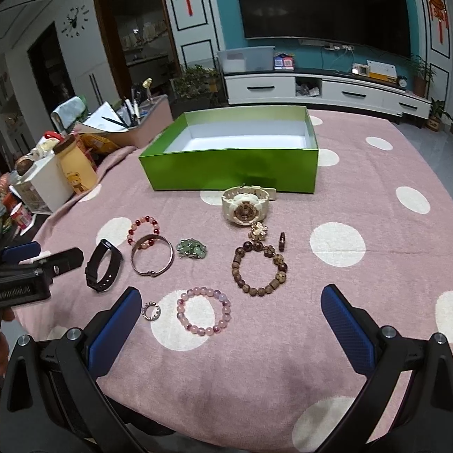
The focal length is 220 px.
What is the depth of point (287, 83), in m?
1.493
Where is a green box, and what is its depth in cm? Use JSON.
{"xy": [203, 138], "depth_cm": 48.1}
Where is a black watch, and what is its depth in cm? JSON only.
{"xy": [104, 245], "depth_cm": 26.7}
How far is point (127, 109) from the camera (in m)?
0.491
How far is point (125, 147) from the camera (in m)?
0.499
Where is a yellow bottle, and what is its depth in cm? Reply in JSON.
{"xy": [79, 171], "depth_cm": 38.7}
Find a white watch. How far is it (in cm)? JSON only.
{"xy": [244, 205], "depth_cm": 25.9}
